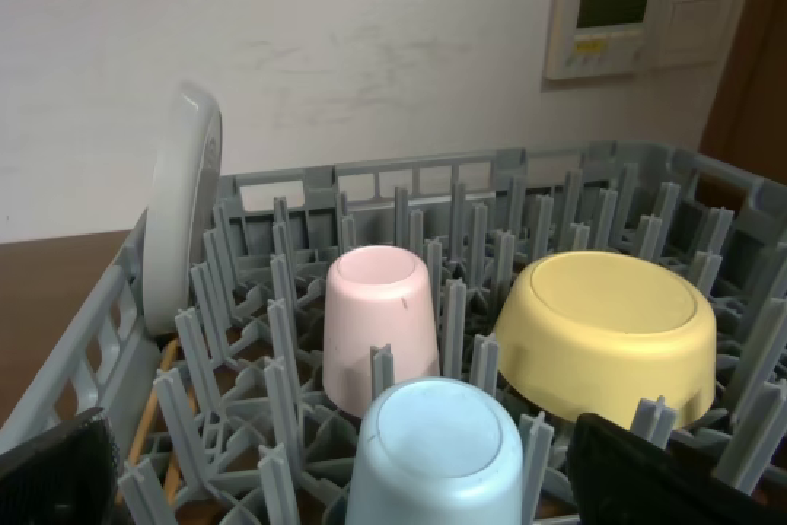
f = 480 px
To line the gripper up with the blue cup near <439, 446>, it should move 1.4 inches to the right and 2.2 inches down.
Counting only the direction the gripper points, the blue cup near <439, 446> is ahead of the jaw tips by 2.0 inches.
